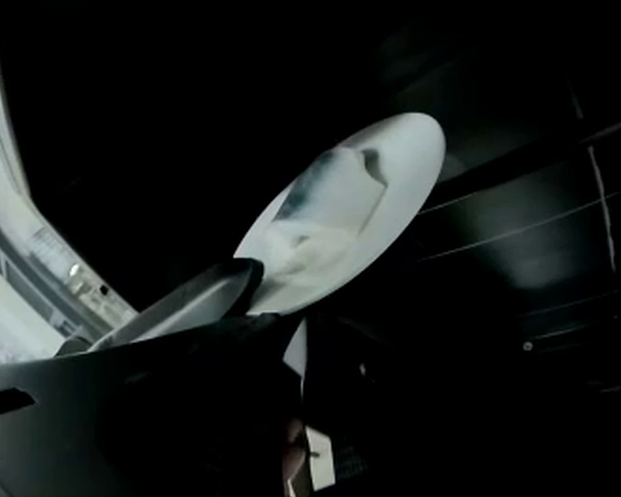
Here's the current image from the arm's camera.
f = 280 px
<question>What's the distance from my viewpoint to the point at (239,275)? (in millimeters)</question>
<answer>Approximately 122 mm</answer>
<question>does the camera sit more than 700 mm from the point at (505,255)
(Y/N)</question>
<answer>N</answer>
<question>Please compare the point at (32,236) and the point at (106,287) and say which is nearer to the camera.</question>
<answer>The point at (106,287)</answer>
<question>Report the depth value at the point at (44,339). (in millimeters)</question>
<answer>Approximately 2429 mm</answer>
<question>If you measured from the camera, would the point at (68,240) or the point at (177,317) be closer?</question>
<answer>The point at (177,317)</answer>
<question>distance from the point at (505,255) to the point at (68,240)? (in millimeters)</question>
<answer>Approximately 455 mm</answer>
